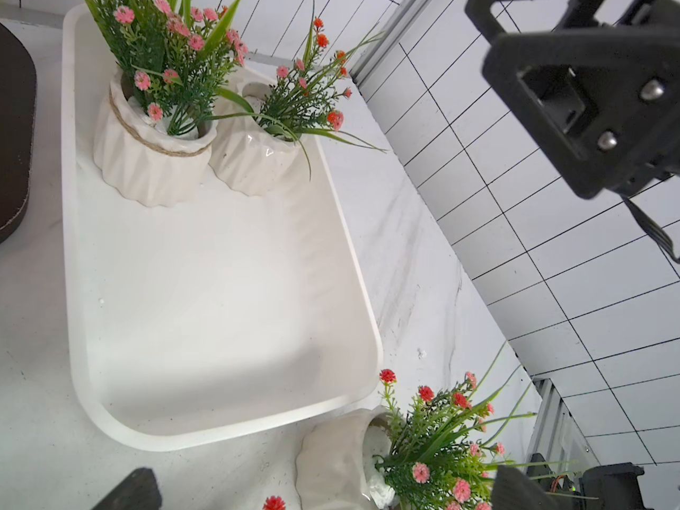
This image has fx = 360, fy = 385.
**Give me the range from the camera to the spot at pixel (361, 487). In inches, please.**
around 10.0 in

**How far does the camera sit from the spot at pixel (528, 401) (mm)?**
around 635 mm

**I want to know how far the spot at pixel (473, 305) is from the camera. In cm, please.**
around 66.6 cm

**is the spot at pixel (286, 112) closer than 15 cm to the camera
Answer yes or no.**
no

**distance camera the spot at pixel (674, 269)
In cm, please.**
around 57.9 cm

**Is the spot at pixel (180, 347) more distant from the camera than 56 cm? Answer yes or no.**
no

